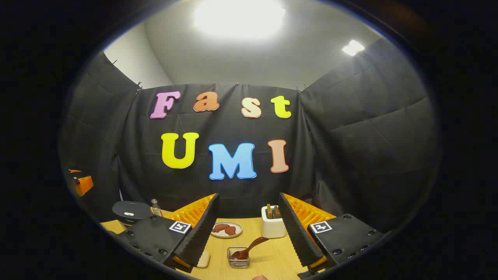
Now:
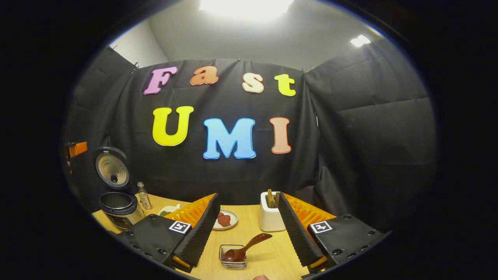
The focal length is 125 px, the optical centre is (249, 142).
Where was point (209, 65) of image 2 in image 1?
[210, 91]
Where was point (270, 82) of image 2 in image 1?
[267, 105]
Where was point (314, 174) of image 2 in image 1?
[312, 188]
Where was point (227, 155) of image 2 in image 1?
[231, 176]
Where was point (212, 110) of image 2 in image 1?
[215, 136]
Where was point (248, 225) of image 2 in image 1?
[251, 234]
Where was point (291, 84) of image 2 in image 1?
[286, 106]
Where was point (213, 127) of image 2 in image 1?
[217, 152]
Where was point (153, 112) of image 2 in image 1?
[161, 136]
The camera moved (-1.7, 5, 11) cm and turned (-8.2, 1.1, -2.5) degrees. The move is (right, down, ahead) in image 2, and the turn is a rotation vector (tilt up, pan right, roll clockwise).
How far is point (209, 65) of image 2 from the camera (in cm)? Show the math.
Same point in image 1: (210, 91)
Lens distortion: too large to triangulate
Depth ≈ 91.0 cm
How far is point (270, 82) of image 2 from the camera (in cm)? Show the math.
Same point in image 1: (267, 105)
Lens distortion: too large to triangulate
Depth ≈ 101.0 cm
